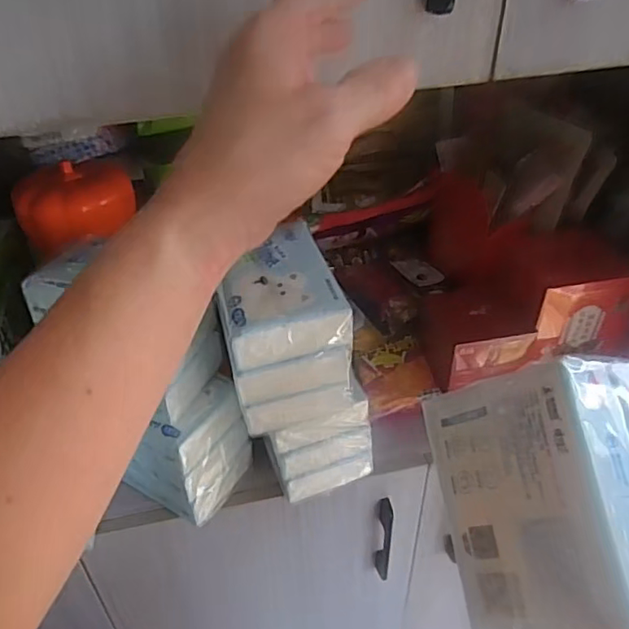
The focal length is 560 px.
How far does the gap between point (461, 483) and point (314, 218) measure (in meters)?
0.553

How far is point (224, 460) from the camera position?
0.562 m

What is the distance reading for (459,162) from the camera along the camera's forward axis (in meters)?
0.758

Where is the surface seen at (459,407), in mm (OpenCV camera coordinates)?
(81, 53, 320)

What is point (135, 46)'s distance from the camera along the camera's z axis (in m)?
0.321

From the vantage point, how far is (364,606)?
73.9cm

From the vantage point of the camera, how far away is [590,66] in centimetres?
40.0

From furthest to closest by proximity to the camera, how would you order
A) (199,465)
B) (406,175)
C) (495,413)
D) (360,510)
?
(406,175) → (360,510) → (199,465) → (495,413)

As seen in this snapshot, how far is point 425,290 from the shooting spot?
0.756 meters

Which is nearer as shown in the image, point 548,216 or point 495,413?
point 495,413

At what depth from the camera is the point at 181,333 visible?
21.3 cm

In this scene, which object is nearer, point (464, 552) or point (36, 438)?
point (36, 438)

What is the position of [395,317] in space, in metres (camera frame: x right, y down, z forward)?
(0.107, 0.005, 0.748)

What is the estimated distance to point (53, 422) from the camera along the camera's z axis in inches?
7.05

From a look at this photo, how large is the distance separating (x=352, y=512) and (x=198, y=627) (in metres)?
0.267

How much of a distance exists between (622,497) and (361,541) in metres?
0.466

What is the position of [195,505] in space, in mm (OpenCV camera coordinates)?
(-117, 188, 540)

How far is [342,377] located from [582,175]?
1.345 feet

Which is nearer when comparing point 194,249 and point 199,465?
point 194,249

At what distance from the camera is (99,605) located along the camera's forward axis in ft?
2.082

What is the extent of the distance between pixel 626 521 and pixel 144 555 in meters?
0.501

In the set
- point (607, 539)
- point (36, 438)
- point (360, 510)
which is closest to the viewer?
point (36, 438)

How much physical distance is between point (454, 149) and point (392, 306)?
22.5 cm
